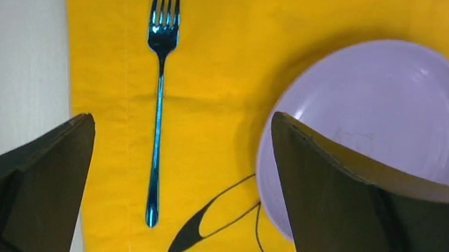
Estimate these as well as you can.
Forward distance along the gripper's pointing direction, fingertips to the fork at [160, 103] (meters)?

~0.080 meters

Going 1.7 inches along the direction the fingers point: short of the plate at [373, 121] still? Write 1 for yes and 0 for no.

1

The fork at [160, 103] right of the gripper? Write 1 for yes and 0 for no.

0

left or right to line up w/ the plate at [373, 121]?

Right

